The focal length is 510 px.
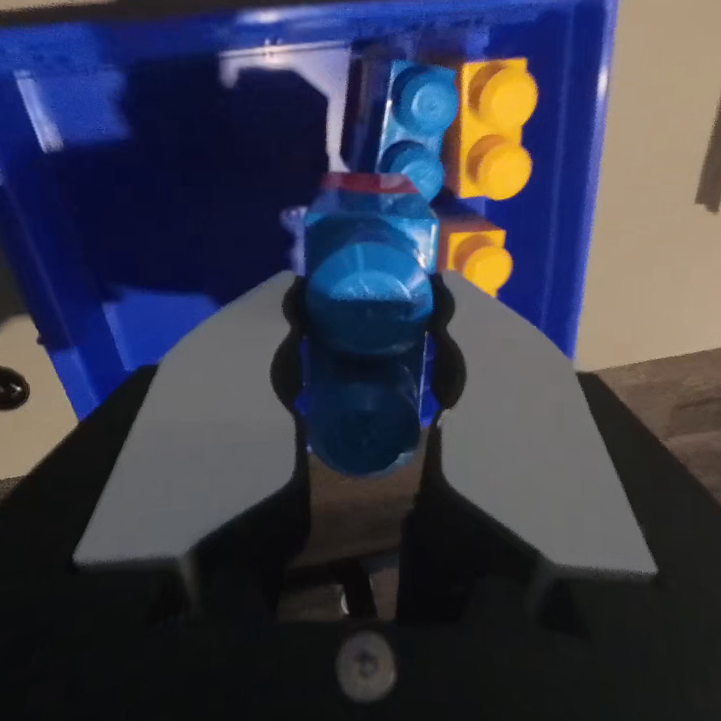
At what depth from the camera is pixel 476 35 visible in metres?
0.28

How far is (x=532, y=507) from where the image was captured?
0.07m

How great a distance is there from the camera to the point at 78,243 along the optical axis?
0.987 ft

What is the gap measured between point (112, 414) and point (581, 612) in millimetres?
72

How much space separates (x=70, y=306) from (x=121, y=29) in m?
0.16

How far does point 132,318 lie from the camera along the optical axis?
0.33 metres

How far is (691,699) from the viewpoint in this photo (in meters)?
0.05

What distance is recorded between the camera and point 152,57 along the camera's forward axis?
0.756ft

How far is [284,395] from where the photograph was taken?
0.10 metres

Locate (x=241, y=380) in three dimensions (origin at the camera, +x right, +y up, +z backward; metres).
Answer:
(-0.021, -0.003, -0.091)

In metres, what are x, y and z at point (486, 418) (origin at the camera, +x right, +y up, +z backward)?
(0.021, -0.009, -0.084)

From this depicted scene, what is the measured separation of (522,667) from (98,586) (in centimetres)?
4.7

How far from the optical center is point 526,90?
21.5cm

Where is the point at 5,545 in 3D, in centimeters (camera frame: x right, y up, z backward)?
(-4.4, -2.2, -6.6)

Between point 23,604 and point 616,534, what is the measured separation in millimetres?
71

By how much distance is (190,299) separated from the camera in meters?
0.34
